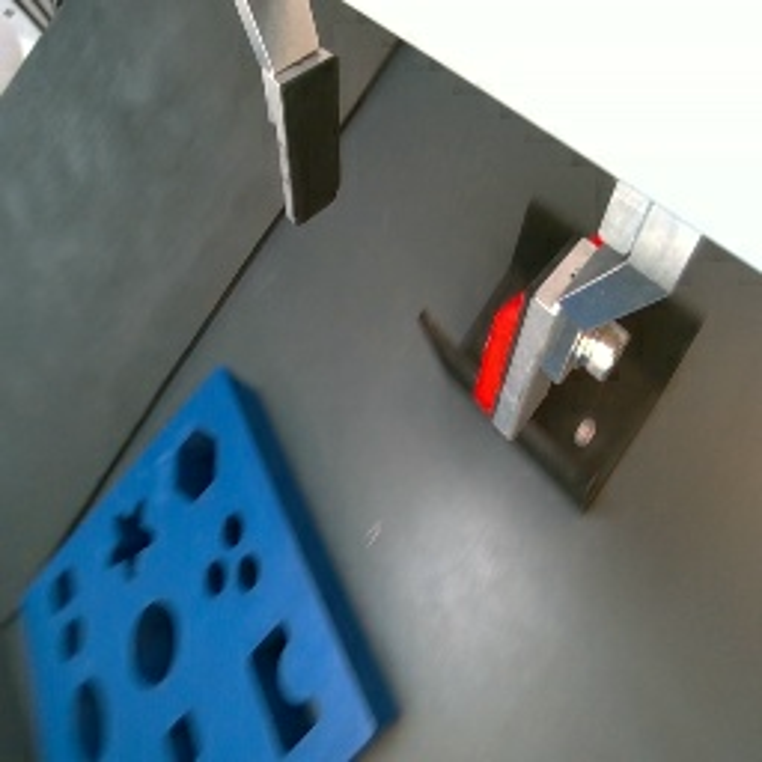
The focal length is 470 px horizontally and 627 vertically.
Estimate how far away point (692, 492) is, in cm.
27.6
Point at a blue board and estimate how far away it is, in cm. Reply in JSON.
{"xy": [197, 611], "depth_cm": 32.0}
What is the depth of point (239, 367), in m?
0.42
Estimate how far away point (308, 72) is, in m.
0.14
